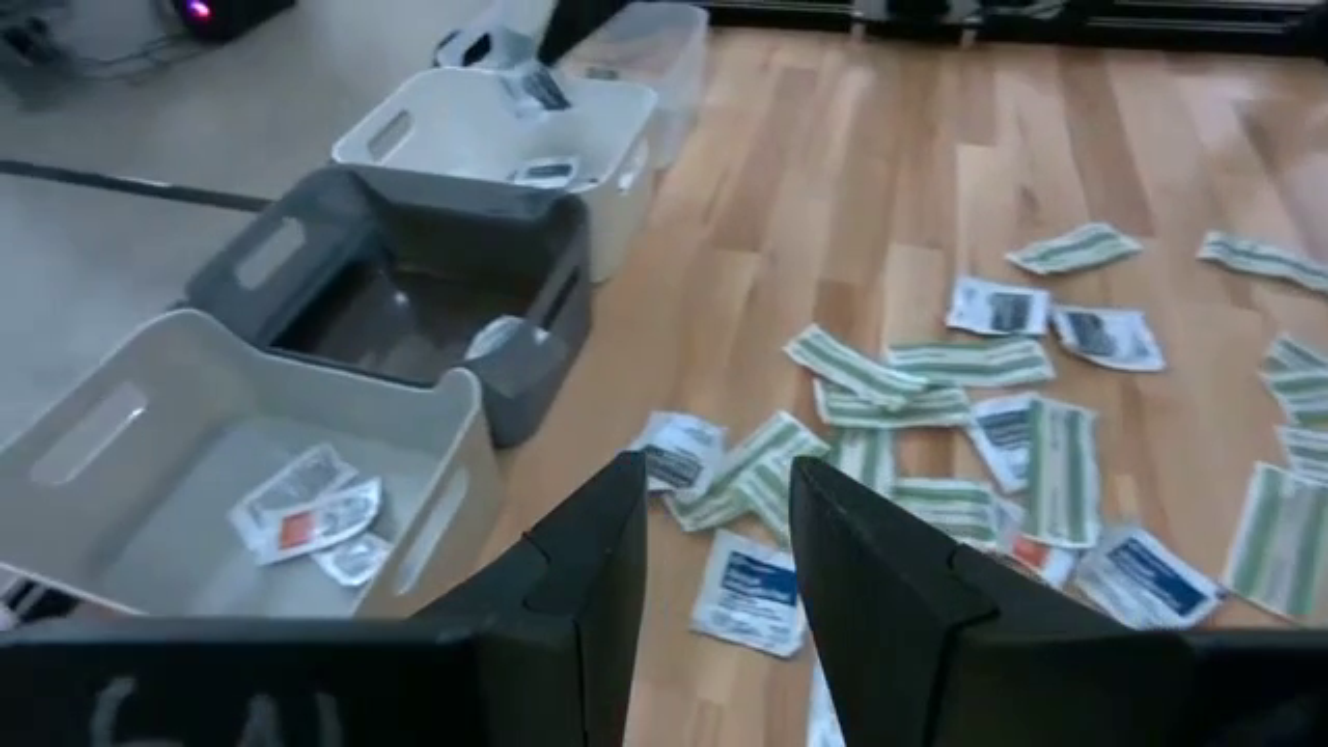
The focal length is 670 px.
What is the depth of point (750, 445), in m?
0.360
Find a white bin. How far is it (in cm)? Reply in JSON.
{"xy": [196, 411], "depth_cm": 36.7}
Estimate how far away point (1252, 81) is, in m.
0.587
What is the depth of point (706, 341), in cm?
41.7
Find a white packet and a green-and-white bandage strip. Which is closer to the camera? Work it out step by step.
White packet: pixel (750, 609), depth ≈ 30.3 cm
Green-and-white bandage strip: pixel (1007, 362), depth ≈ 38.9 cm
Depths: 30.3 < 38.9
Answer: white packet
